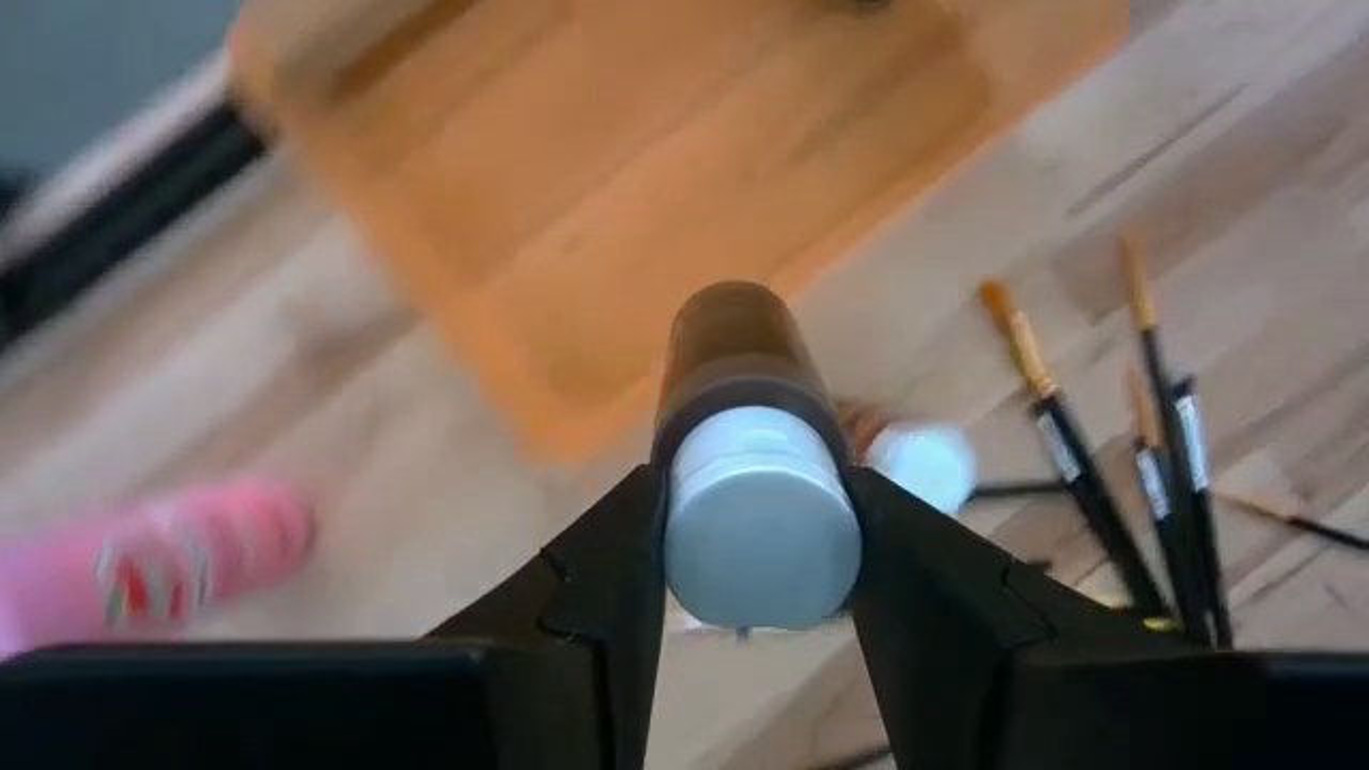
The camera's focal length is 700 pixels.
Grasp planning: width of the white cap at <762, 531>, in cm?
I'd estimate 2.3 centimetres.

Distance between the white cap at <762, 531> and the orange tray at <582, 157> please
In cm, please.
I'd say 24.2 centimetres.

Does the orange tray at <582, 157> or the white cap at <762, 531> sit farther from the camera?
I'd go with the orange tray.

